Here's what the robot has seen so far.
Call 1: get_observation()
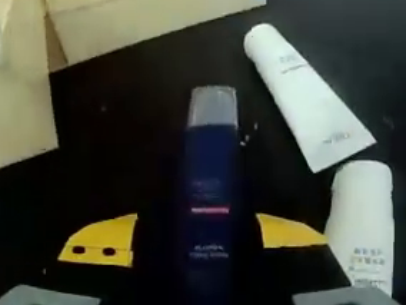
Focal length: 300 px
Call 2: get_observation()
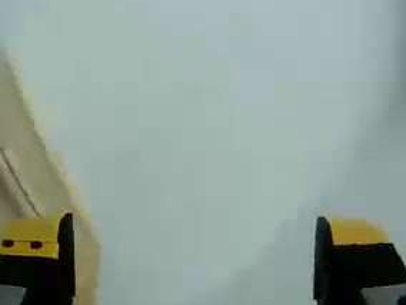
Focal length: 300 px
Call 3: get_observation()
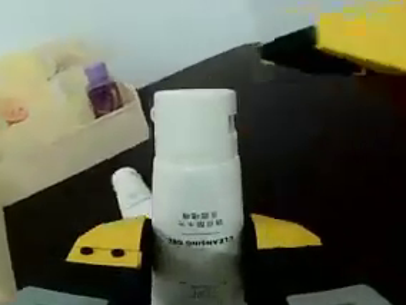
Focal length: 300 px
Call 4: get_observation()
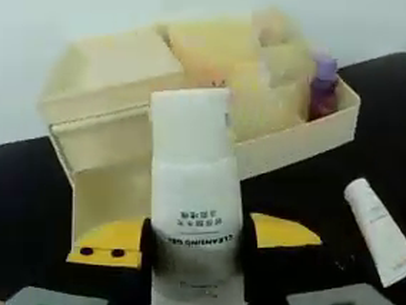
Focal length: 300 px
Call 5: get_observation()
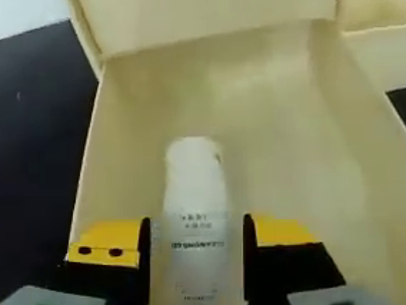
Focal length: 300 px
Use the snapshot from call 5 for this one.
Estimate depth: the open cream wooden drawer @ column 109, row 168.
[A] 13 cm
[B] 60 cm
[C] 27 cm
[A] 13 cm
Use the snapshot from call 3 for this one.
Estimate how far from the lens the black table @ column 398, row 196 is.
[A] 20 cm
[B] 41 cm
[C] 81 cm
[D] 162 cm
[A] 20 cm
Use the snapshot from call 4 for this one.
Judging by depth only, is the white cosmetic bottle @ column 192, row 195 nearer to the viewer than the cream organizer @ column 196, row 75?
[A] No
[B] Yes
[B] Yes
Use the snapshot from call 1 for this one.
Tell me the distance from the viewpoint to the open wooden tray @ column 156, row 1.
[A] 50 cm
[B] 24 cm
[B] 24 cm
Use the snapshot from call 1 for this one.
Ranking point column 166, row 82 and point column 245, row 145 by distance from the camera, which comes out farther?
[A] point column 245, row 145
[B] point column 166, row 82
[B] point column 166, row 82
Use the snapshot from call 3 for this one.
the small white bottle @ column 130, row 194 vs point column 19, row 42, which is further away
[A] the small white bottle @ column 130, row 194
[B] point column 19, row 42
[B] point column 19, row 42
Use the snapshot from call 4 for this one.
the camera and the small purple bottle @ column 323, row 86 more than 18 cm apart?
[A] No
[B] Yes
[B] Yes
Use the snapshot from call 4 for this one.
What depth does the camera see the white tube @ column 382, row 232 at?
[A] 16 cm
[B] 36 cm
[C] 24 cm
[C] 24 cm
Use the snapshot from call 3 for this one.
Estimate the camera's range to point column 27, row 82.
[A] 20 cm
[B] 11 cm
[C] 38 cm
[C] 38 cm
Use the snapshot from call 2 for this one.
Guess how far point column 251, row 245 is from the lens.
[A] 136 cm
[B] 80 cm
[B] 80 cm
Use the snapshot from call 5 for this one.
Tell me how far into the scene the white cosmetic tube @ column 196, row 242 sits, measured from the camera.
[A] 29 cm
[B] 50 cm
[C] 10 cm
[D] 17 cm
[C] 10 cm
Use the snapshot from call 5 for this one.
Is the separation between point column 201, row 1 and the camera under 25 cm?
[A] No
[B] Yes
[B] Yes
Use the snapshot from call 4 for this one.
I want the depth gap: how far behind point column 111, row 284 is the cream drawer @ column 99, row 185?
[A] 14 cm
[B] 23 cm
[B] 23 cm
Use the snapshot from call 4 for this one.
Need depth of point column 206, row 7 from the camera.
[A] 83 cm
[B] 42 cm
[B] 42 cm
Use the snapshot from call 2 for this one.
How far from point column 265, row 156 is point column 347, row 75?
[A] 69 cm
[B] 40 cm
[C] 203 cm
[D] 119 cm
[B] 40 cm
